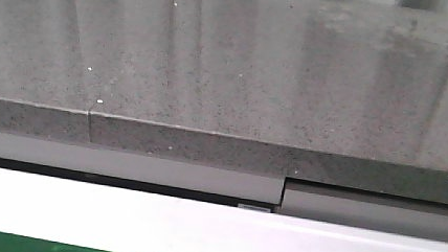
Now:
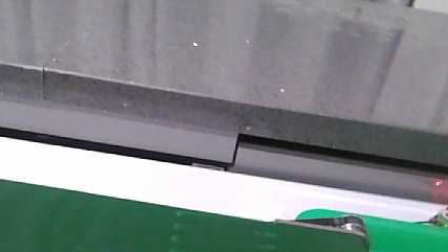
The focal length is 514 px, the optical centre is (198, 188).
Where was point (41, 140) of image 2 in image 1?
[88, 180]
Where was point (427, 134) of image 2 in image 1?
out of view
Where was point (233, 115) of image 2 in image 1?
[281, 159]
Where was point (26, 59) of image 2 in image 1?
[72, 101]
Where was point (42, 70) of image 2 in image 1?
[88, 114]
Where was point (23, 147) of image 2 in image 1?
[69, 188]
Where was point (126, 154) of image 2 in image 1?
[169, 194]
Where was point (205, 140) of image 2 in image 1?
[251, 181]
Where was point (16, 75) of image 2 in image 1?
[62, 119]
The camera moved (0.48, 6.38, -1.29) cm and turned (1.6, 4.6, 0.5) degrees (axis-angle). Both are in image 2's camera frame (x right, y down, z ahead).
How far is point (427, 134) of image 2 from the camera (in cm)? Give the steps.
Same point in image 1: out of view, so can't triangulate
Estimated depth ~ 55.2 cm
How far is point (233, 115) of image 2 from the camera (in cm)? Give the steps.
Same point in image 1: (281, 159)
Lens distortion: small
With the camera's turn undone = (281, 159) rotated by (-1.6, -4.6, -0.5) degrees = (239, 173)
Disparity in y = 173 - 115 = 58 px
Pixels from centre = 173 - 188 = -15 px
Depth = (focal length * move down - pixels from centre * move ahead) / disparity = (514 * 6.38 - (-15) * (-1.29)) / 58 = (3279.32 - 19.35) / 58 = 3259.97 / 58 = 56.2 cm
